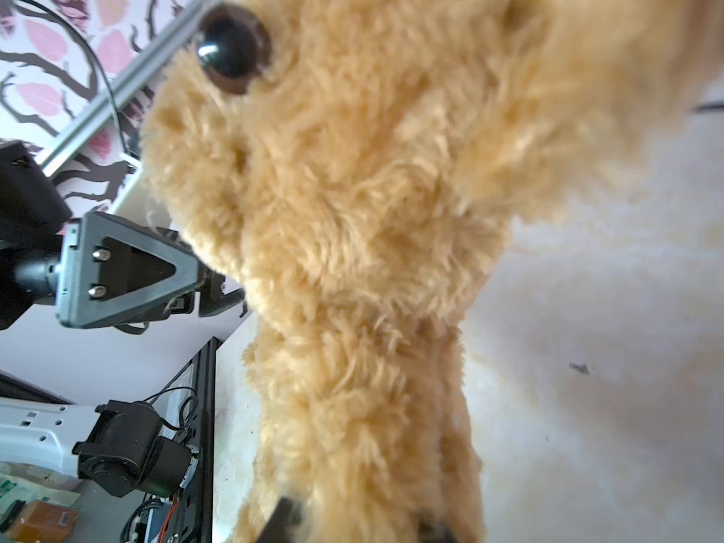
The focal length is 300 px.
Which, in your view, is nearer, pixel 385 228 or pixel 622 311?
pixel 385 228

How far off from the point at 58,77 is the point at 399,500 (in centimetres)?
75.3

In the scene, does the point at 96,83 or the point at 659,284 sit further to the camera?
the point at 96,83

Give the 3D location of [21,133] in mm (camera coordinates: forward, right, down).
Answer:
(485, -575, -218)

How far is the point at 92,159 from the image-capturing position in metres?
0.537

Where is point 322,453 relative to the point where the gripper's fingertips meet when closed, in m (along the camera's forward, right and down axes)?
(-0.036, -0.004, -0.013)

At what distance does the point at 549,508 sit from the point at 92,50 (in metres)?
0.816

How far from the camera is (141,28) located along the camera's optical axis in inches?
19.70

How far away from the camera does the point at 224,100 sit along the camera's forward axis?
65 mm

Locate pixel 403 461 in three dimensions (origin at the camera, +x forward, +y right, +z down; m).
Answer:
(0.058, 0.007, 0.033)

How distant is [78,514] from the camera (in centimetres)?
59.6

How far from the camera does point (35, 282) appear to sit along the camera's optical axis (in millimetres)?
228

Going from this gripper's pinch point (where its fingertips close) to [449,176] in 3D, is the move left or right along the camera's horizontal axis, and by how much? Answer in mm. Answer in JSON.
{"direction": "right", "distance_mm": 21}

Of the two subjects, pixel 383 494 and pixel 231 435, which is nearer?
pixel 383 494

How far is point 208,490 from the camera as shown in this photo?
1.395ft

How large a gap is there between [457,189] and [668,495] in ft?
0.821

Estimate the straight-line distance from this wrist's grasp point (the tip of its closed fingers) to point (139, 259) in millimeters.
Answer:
174

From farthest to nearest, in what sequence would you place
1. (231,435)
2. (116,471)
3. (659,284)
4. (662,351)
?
(231,435)
(116,471)
(659,284)
(662,351)

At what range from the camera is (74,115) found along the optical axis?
1.653 feet

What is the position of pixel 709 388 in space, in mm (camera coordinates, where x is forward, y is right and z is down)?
(206, 223, 70)

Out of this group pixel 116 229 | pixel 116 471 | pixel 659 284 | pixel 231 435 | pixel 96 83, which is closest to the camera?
pixel 116 229

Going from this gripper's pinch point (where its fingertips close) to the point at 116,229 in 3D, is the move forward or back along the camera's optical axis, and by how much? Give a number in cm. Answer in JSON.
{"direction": "forward", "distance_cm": 8.1}

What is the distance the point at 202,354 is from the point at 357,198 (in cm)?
77.5

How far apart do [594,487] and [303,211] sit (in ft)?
0.859

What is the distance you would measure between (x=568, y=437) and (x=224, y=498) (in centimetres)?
40.4

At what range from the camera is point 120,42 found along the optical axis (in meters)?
0.496

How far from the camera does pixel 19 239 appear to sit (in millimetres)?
215
